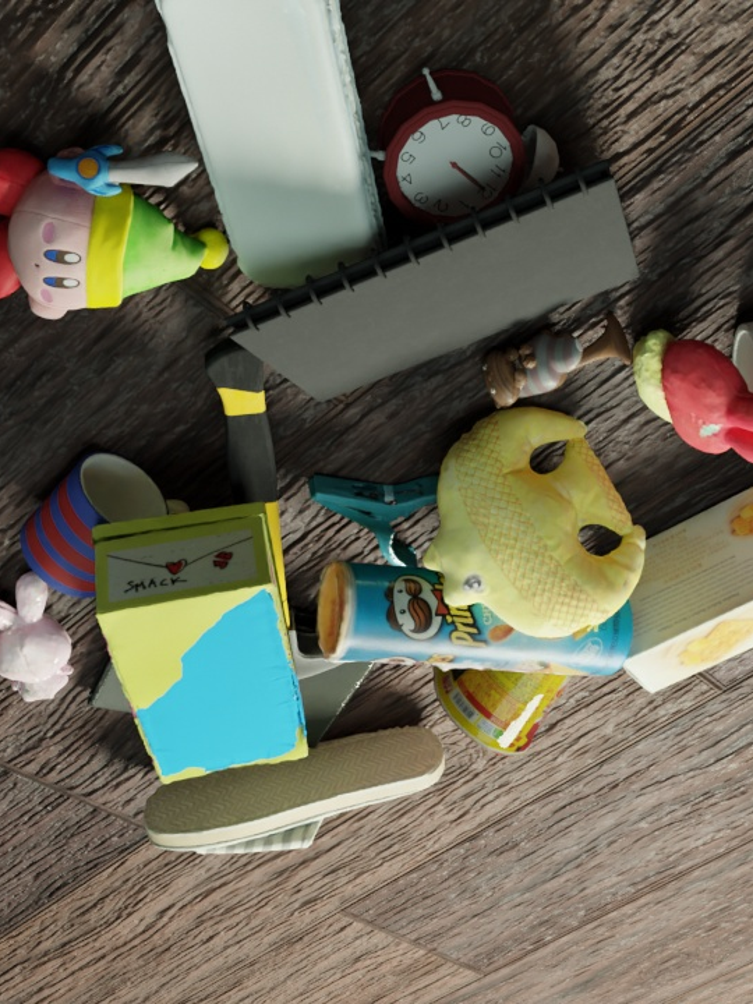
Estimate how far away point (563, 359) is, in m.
0.847
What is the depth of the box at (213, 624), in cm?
90.9
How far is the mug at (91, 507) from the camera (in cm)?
91.8
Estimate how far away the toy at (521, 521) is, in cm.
90.4
